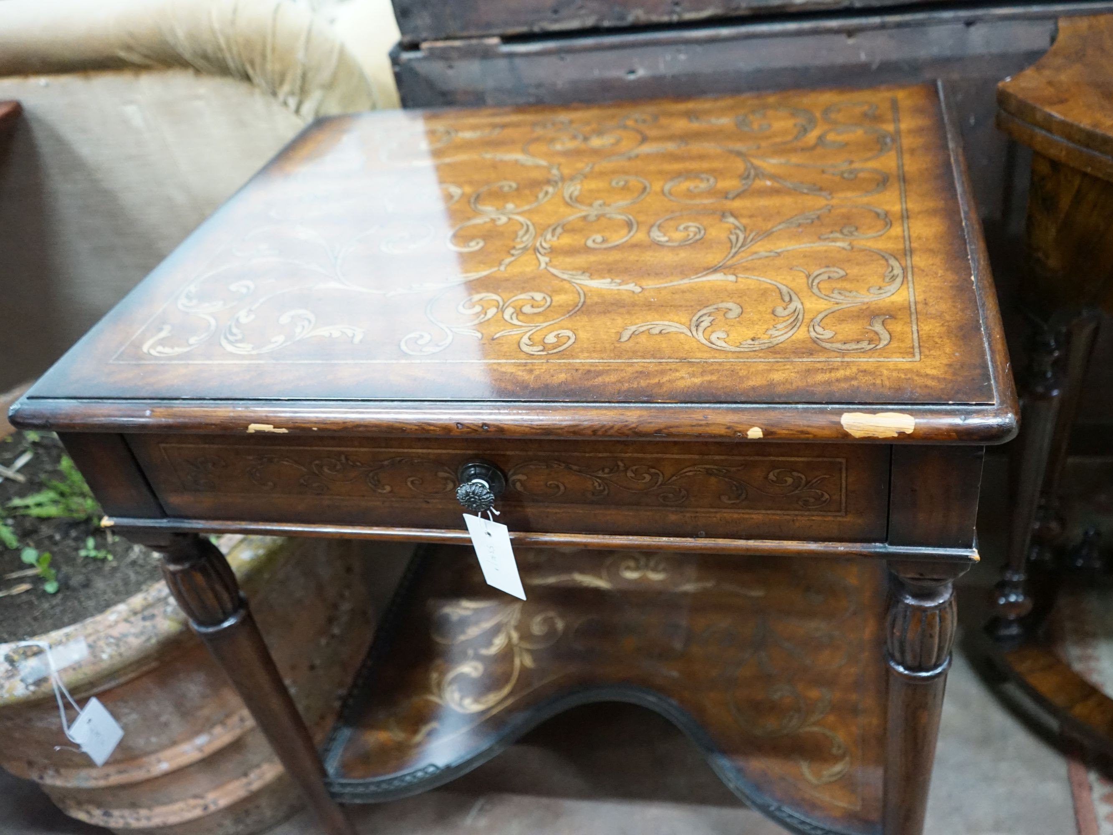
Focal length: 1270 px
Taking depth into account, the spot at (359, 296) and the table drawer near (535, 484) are nineteen centimetres apart.
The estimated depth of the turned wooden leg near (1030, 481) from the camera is one hundred six centimetres.
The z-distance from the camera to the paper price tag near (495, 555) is eighty centimetres.
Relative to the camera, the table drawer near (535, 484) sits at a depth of seventy-eight centimetres.
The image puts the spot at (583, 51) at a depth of one hundred fourteen centimetres.
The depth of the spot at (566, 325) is seventy-eight centimetres.
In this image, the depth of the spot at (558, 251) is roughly eighty-six centimetres.
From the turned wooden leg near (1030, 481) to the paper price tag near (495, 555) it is forty-nine centimetres.
